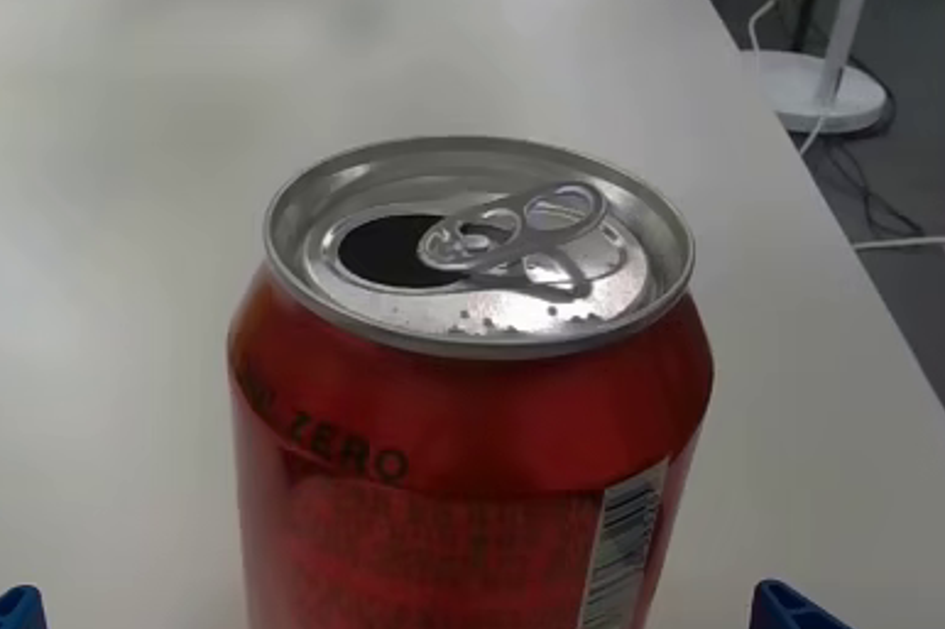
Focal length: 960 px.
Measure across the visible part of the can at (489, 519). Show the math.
Physical size ≈ 6.2 cm
Endpoints: (243, 535), (676, 507)
Size in the image = √((676 − 243)² + (535 − 507)²) = 434 px
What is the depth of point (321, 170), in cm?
13.7
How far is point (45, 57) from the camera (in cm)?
53.0
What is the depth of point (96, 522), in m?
0.249
